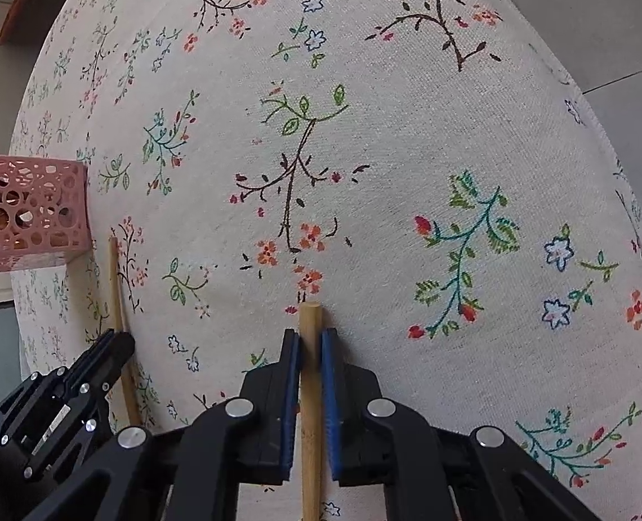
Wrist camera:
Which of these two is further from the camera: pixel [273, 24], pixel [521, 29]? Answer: pixel [273, 24]
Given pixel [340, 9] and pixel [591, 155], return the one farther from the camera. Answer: pixel [340, 9]
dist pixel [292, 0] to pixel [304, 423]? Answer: 0.171 m
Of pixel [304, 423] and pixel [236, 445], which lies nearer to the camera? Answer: pixel [236, 445]
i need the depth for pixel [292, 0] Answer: 0.114 m
